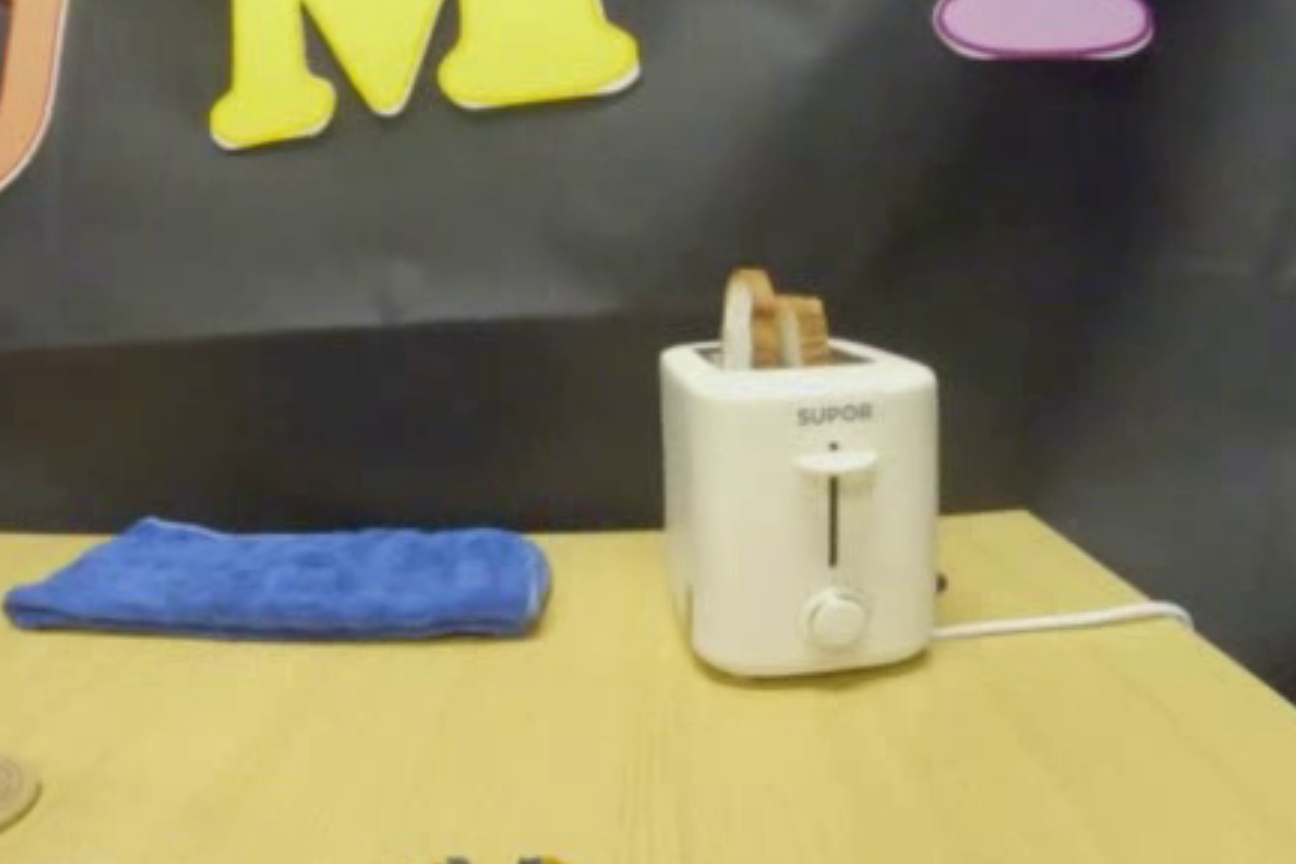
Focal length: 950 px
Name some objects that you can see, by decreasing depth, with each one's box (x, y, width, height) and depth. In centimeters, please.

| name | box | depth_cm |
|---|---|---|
| blue towel | [6, 519, 543, 120] | 60.5 |
| white toaster | [660, 339, 279, 339] | 41.9 |

